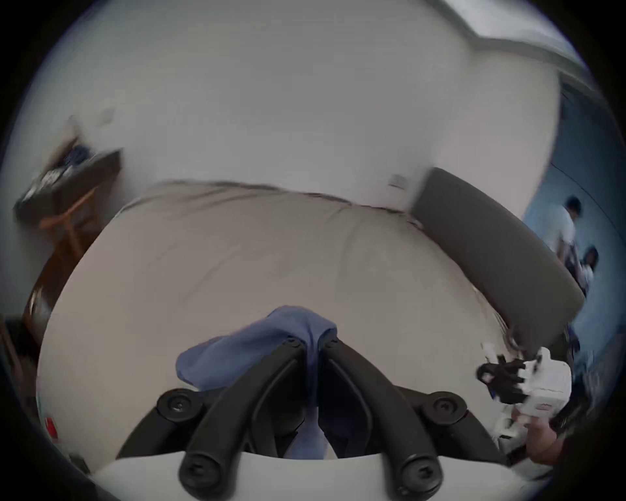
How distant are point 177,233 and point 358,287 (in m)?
0.70

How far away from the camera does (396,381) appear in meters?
0.37

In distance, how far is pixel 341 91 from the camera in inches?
31.40

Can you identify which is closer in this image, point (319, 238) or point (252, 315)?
point (252, 315)

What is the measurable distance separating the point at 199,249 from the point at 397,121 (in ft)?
4.39

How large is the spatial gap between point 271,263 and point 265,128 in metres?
0.79

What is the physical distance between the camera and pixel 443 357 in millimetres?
444

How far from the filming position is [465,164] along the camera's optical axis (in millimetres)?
1045

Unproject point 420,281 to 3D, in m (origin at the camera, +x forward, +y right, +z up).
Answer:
(0.749, 0.490, -0.139)

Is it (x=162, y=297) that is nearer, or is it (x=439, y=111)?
(x=162, y=297)

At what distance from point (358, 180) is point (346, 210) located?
263 mm

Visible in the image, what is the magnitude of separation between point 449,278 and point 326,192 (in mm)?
946

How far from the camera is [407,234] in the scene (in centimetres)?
114.1

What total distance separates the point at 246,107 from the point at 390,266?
1.11 meters

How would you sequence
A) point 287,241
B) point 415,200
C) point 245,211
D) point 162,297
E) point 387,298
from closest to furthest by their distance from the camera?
point 162,297 < point 387,298 < point 287,241 < point 245,211 < point 415,200

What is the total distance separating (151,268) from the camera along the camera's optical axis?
42.9cm

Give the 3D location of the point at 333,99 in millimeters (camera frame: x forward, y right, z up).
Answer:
(826, 113, 870)

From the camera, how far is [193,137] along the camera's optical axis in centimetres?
79.2

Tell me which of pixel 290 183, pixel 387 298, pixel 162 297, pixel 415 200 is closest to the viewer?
pixel 162 297

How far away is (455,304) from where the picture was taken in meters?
0.68

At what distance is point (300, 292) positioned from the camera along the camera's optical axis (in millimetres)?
544

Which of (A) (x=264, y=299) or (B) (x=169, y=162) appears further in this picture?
(B) (x=169, y=162)

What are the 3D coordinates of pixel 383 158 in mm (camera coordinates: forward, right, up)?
(1129, 491, 646)
